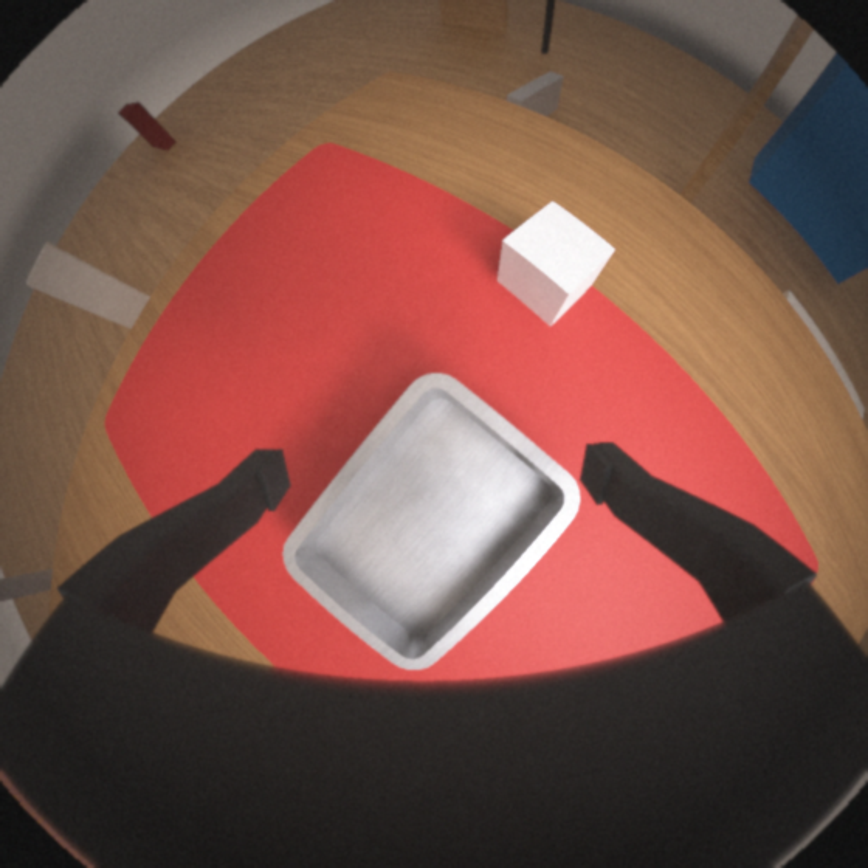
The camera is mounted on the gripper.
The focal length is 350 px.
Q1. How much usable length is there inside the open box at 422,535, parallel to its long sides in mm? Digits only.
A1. 106

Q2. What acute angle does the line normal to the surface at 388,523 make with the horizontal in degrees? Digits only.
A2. 90

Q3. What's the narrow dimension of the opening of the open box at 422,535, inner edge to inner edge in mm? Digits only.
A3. 77

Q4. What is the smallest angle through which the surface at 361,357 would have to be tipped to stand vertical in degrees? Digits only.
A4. 90

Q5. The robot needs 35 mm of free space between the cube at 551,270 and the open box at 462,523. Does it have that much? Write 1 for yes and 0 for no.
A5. 1

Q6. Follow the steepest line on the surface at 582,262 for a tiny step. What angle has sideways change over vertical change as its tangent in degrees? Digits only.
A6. 90

